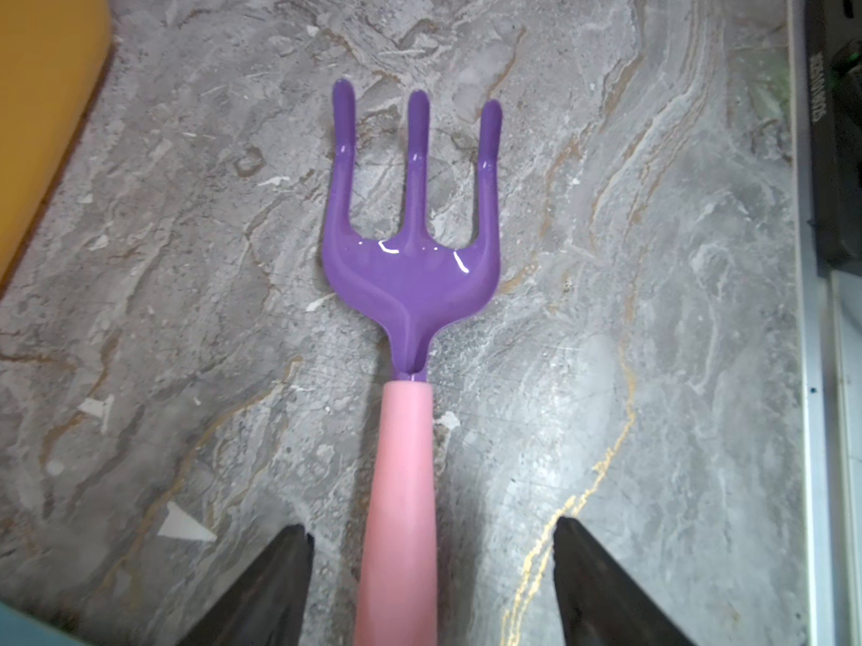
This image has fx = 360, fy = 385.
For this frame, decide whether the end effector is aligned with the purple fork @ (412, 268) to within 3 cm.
No.
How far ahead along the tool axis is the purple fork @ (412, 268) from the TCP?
It's 7.0 cm.
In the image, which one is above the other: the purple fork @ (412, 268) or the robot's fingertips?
In the image, the purple fork @ (412, 268) is above the robot's fingertips.
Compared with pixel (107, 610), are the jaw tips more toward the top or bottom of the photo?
The jaw tips are closer to the top edge than pixel (107, 610).
